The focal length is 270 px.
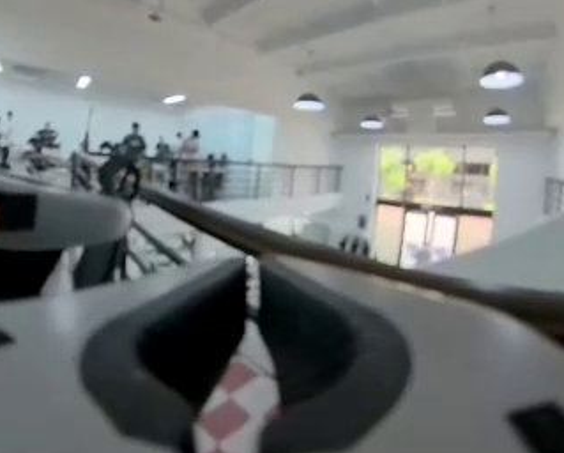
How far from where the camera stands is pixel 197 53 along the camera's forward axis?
13.948 feet

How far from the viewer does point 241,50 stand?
4.80 metres

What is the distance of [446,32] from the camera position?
372.5cm

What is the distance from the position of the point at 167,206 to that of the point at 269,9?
4678mm

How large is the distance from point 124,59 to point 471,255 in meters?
5.36

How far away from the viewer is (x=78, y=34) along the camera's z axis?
2815mm

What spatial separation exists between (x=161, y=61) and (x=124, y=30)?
0.89 m

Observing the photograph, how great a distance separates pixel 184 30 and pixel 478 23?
18.182 feet

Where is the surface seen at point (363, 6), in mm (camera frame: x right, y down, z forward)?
(1556, -3614, 3459)

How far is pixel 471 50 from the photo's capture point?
379.1cm

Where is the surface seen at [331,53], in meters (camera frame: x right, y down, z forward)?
(1.264, -3.861, 5.238)

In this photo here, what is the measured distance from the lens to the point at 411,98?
19.259 feet

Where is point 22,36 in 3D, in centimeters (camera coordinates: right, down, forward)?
(-411.8, -259.2, 226.4)

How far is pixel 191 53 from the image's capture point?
4.18 metres

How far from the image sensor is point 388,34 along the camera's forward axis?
4114mm

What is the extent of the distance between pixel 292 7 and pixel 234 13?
1.09m

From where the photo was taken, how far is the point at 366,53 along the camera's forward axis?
498.7cm
